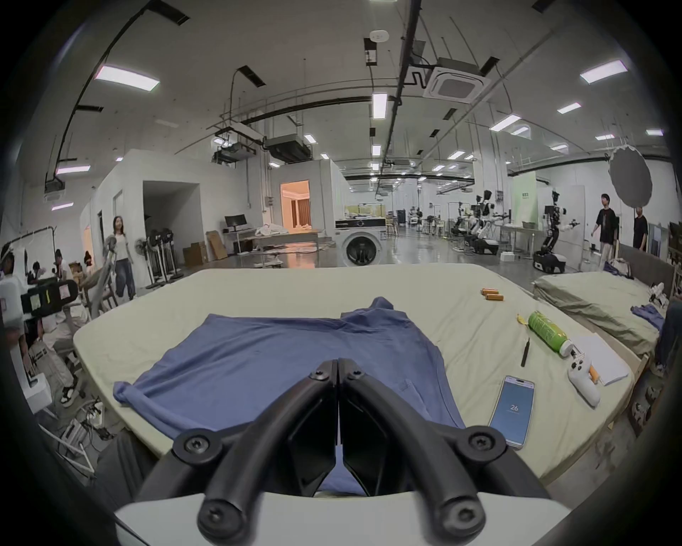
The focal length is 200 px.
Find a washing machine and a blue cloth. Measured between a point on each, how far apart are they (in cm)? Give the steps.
Washing machine: at (358, 237), depth ≈ 233.2 cm
Blue cloth: at (214, 381), depth ≈ 33.3 cm
Gap across the image ≈ 79.9 cm
Depth gap = 233.2 - 33.3 = 199.9 cm
Straight-line distance = √(gap across the image² + depth gap²) = √(79.9² + 199.9²) = 215.3 cm
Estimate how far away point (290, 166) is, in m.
6.775
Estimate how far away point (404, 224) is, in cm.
809.9
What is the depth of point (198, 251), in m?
4.772
